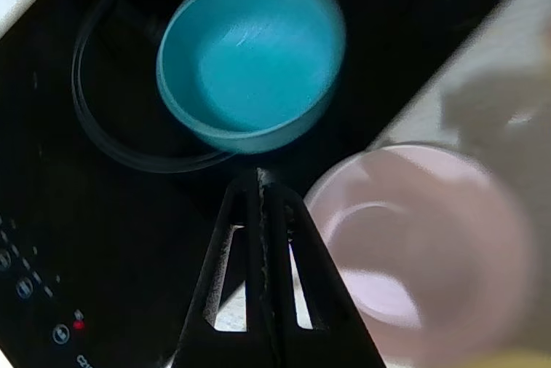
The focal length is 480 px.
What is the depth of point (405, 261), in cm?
29.3
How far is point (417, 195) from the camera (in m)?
0.293
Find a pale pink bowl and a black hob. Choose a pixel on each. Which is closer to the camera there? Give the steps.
Pale pink bowl: at (421, 223), depth ≈ 29.4 cm
Black hob: at (62, 224), depth ≈ 35.7 cm
Comparison: 29.4 < 35.7
Closer to the camera: pale pink bowl
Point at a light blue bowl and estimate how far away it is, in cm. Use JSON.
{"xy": [252, 44], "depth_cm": 32.6}
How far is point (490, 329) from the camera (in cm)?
27.5
